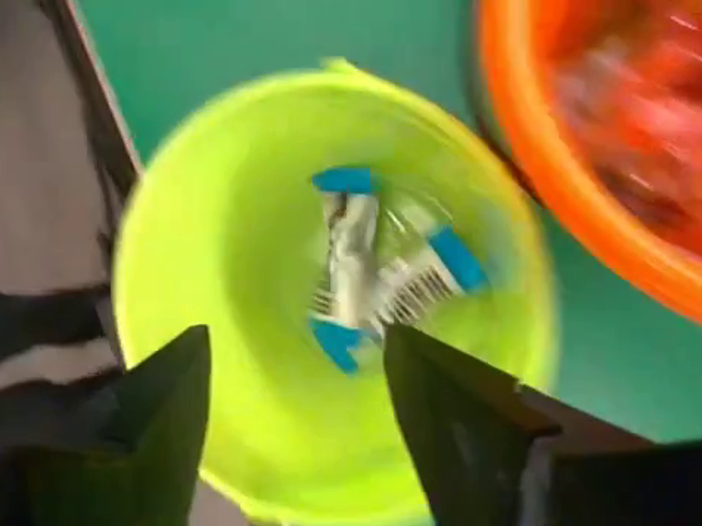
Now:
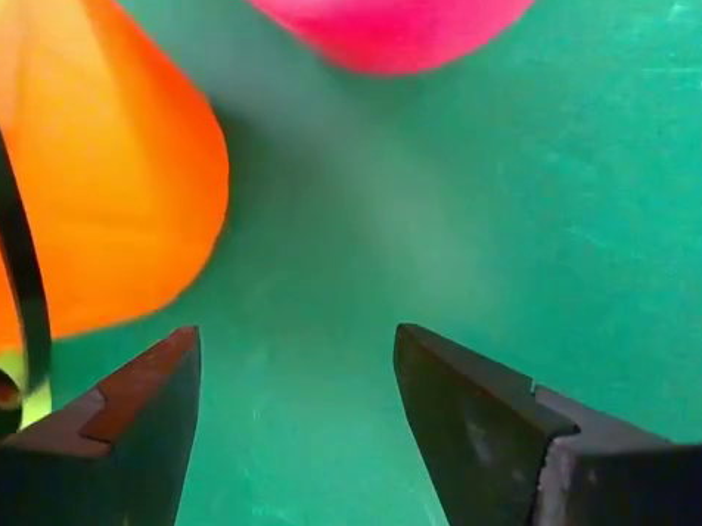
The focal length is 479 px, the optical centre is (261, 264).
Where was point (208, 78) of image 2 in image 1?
out of view
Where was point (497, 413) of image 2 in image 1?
on the gripper
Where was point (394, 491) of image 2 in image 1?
out of view
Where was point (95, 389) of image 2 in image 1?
on the gripper
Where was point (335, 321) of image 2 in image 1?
out of view
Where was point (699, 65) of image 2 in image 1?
out of view
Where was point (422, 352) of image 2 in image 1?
on the gripper
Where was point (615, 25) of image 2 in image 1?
out of view
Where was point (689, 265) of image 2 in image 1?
out of view
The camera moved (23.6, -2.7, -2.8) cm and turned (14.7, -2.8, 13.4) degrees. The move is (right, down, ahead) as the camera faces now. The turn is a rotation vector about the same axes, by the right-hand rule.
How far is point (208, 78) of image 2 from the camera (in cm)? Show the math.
Match in image 1: out of view, so can't triangulate
Depth by eye ~ 22.5 cm
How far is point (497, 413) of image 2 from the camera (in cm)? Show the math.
Match in image 1: it moves with the camera, so can't triangulate
Depth by eye ~ 6.9 cm
